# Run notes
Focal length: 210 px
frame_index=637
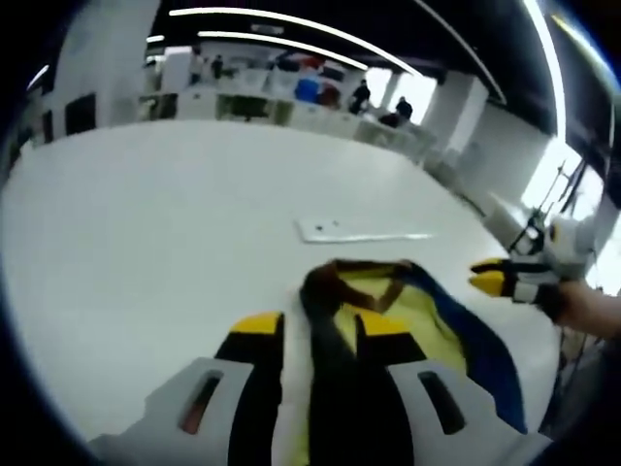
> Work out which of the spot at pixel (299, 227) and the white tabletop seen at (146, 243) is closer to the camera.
the white tabletop seen at (146, 243)
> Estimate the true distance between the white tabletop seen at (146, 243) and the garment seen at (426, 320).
37.2 cm
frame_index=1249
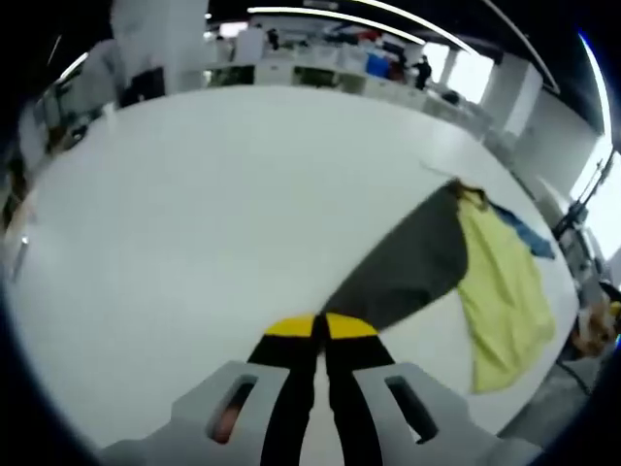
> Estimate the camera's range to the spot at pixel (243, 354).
16.3 cm
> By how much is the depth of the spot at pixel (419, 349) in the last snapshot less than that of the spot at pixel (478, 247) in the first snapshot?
27.6 cm
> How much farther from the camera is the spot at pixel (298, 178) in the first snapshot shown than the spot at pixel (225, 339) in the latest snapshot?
25.7 cm
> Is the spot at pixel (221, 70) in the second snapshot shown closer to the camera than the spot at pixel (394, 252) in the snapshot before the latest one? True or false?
false
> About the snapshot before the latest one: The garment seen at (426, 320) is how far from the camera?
22.1 cm
